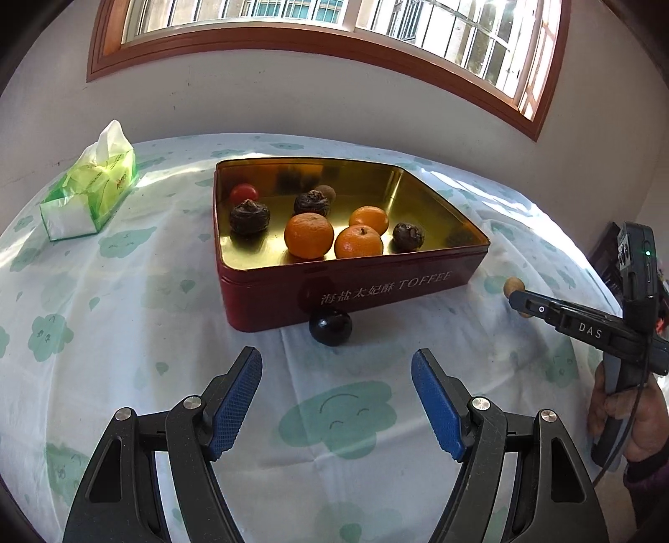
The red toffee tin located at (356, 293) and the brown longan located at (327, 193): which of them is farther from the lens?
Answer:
brown longan
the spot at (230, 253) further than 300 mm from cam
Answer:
No.
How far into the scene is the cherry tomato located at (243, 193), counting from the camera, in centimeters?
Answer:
23.3
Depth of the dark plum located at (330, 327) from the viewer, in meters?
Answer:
0.151
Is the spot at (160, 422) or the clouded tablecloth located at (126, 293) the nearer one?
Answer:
spot at (160, 422)
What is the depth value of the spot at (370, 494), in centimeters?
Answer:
9.8
